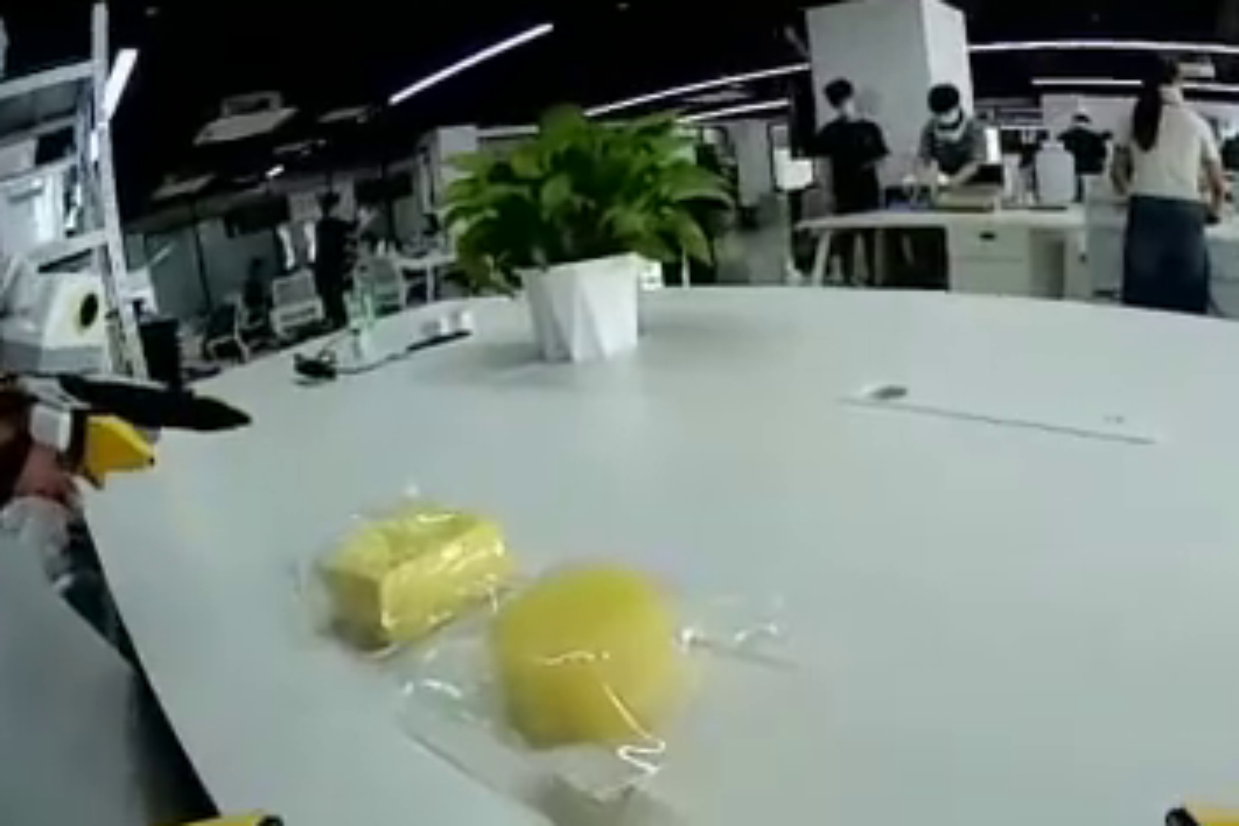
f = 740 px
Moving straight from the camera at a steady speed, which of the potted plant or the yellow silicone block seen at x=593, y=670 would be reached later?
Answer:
the potted plant
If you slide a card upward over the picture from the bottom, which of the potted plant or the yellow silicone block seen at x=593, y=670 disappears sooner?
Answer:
the yellow silicone block
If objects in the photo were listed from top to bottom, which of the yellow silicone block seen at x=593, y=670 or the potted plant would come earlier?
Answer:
the potted plant
